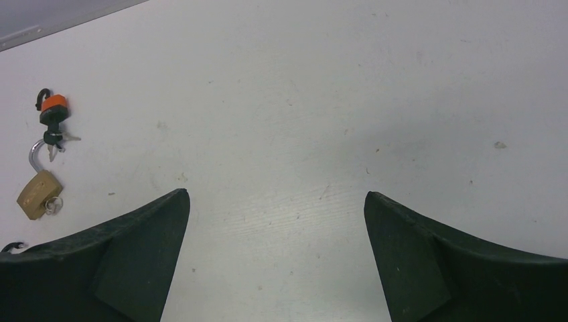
(1) For my lab report, what is the width of the large rectangular brass padlock? Measure in m.
Solution: 0.070
